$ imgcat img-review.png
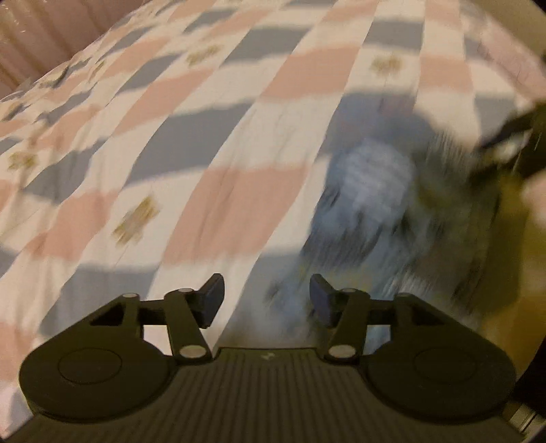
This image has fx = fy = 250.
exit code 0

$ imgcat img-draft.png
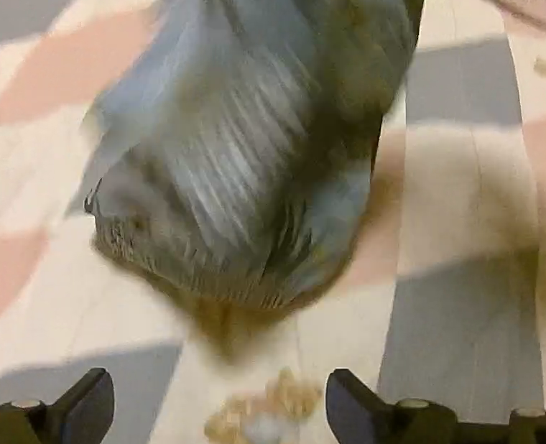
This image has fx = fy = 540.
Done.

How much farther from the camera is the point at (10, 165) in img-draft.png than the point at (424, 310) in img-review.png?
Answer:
0.30 m
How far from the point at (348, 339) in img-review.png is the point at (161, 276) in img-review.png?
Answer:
roughly 0.27 m
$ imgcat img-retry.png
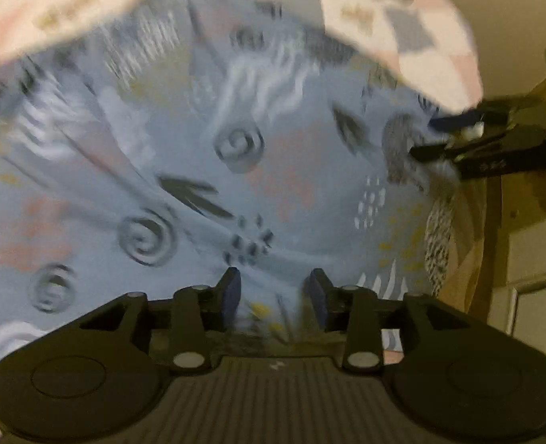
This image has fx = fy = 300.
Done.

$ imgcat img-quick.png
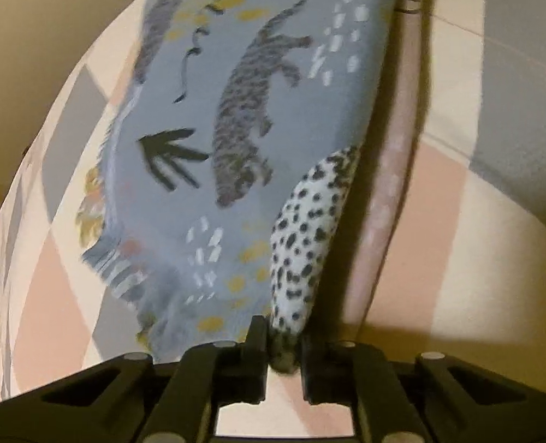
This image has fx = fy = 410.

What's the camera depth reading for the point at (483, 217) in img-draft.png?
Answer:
roughly 0.37 m
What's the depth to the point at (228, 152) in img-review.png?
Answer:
roughly 0.33 m
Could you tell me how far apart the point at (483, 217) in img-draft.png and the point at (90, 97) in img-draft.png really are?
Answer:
roughly 0.33 m
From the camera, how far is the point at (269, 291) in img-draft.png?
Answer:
roughly 0.27 m
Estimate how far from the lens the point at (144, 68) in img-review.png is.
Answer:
roughly 0.46 m
